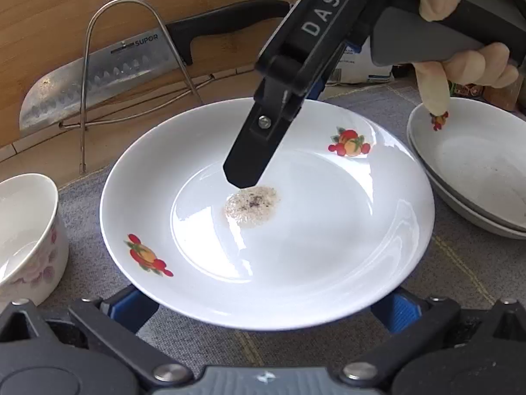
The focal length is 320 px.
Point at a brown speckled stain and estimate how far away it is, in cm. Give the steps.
Location: (251, 204)
Edge pixels: (224, 215), (278, 199)
Size in pixels = sqrt((278 - 224)^2 + (215 - 199)^2) = 56 px
True size: about 3.2 cm
Depth = focal length * true size / size in pixels = 320 * 3.2 / 56 = 18.3 cm
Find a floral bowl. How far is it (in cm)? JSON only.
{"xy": [4, 238], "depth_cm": 18.9}
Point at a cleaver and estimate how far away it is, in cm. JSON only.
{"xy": [104, 82], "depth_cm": 25.8}
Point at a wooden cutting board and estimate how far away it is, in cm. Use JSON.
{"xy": [117, 4], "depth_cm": 23.9}
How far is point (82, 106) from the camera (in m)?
0.257
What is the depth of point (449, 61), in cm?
13.5
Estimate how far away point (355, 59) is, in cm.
36.0
